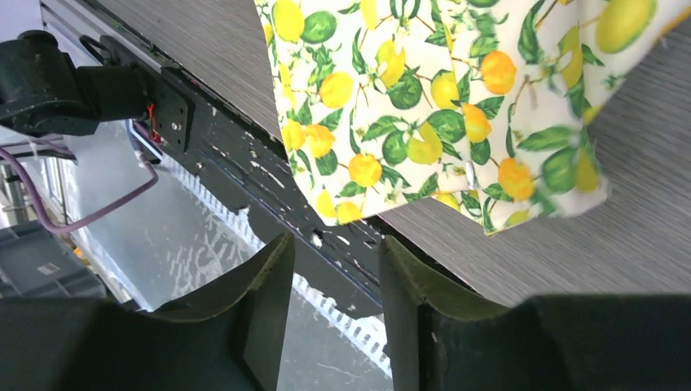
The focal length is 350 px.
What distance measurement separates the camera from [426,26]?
0.181m

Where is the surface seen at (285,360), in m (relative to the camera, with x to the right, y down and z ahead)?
(-0.068, 0.197, 0.431)

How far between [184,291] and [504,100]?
20.91 inches

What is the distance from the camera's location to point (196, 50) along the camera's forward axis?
362mm

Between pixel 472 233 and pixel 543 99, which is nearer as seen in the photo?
pixel 543 99

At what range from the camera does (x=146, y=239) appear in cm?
57.7

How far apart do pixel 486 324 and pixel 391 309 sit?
71 millimetres

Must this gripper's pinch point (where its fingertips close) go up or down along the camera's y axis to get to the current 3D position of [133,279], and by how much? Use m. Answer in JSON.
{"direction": "down", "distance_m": 0.136}

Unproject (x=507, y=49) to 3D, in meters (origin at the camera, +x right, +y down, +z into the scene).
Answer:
(0.074, -0.067, 0.155)

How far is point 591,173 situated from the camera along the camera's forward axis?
0.163 m

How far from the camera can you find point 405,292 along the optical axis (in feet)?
0.294

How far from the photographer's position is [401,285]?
0.095 m

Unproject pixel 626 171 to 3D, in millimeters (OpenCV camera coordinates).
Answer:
(148, -15, 181)

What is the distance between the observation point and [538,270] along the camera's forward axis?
223 millimetres

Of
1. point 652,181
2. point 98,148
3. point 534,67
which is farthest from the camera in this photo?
point 98,148

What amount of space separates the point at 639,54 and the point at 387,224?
0.182 m

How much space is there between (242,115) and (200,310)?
323 mm

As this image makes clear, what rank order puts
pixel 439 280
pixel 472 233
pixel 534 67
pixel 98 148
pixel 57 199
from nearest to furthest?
pixel 439 280
pixel 534 67
pixel 472 233
pixel 98 148
pixel 57 199

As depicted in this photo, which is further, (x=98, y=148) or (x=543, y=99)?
(x=98, y=148)

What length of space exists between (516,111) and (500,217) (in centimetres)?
5.5

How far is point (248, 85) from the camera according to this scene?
0.331 m

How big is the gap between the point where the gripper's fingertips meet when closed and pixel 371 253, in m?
0.158

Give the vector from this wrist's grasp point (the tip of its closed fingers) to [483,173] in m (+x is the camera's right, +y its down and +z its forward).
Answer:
(0.076, -0.031, 0.031)

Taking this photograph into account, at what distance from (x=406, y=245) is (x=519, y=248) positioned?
83mm

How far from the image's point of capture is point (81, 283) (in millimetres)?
855

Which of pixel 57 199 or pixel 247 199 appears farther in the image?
pixel 57 199

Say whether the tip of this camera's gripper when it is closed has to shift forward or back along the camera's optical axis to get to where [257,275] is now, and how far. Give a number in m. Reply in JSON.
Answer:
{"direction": "back", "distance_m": 0.053}
